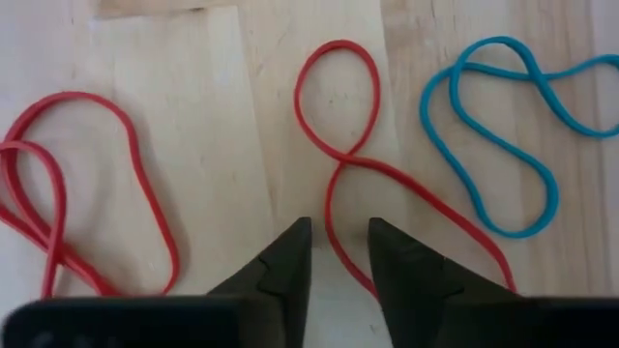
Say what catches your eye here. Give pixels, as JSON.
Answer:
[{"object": "red rubber band", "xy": [337, 115]}]

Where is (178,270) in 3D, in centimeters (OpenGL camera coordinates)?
(-4.4, -3.1, -10.3)

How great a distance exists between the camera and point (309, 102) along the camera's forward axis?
10.0 cm

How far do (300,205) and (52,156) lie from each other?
0.078m

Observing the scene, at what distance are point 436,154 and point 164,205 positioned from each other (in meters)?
0.091

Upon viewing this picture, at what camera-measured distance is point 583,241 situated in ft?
0.377

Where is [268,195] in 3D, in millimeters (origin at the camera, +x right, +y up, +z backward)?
(-14, -6, -103)

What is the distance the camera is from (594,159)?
0.111 meters

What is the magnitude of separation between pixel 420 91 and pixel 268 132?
5.2 centimetres

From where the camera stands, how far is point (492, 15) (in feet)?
0.334

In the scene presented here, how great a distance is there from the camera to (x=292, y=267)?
6.9 cm

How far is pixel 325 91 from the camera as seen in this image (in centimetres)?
10.0

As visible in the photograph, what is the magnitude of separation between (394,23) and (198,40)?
61 mm

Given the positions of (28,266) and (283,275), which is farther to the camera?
(28,266)

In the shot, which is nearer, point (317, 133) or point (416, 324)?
point (416, 324)

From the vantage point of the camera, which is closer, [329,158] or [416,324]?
[416,324]

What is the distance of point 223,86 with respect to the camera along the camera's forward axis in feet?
0.319

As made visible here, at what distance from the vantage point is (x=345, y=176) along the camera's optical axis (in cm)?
10.4
